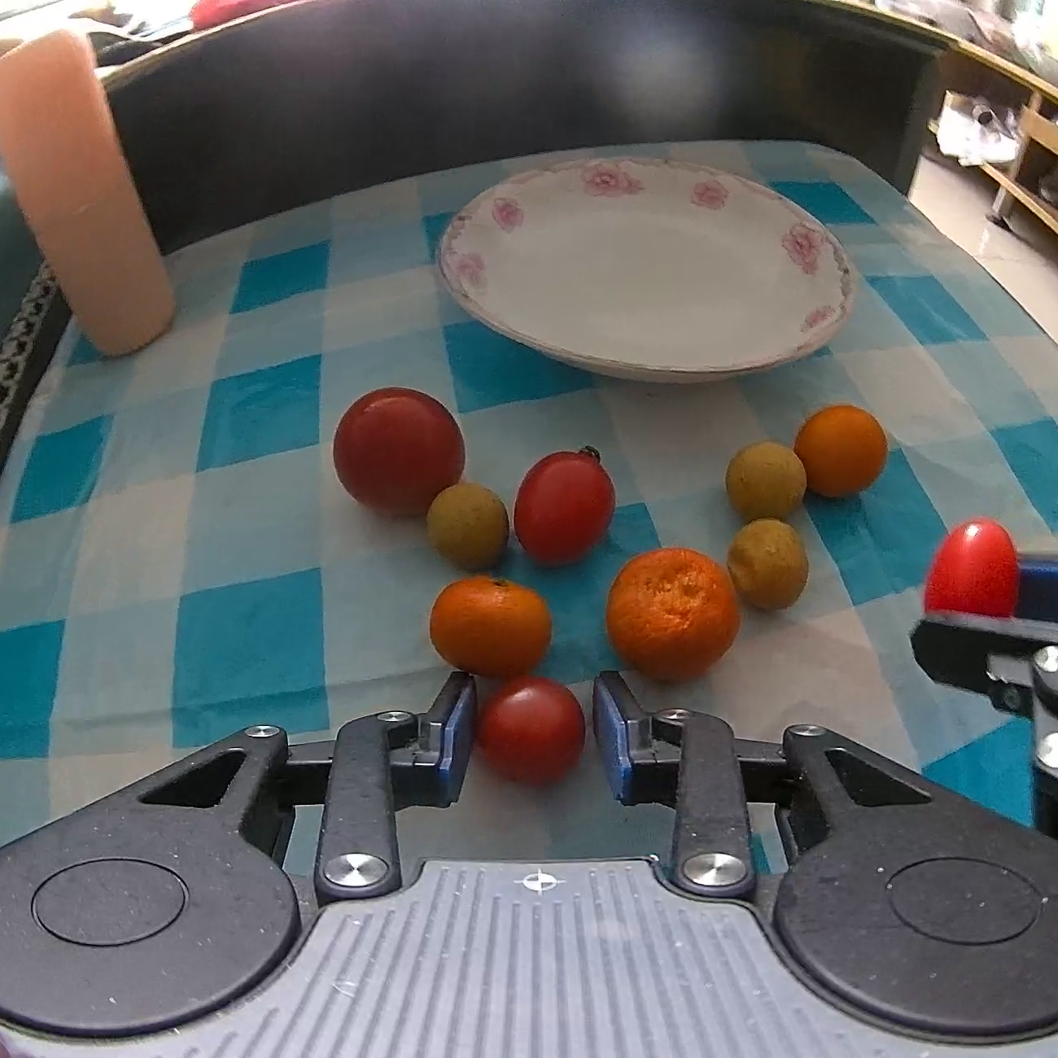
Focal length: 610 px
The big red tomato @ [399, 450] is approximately 4.1 cm in width.
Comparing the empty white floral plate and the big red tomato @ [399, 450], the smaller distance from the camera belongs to the big red tomato.
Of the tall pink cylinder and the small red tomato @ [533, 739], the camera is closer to the small red tomato.
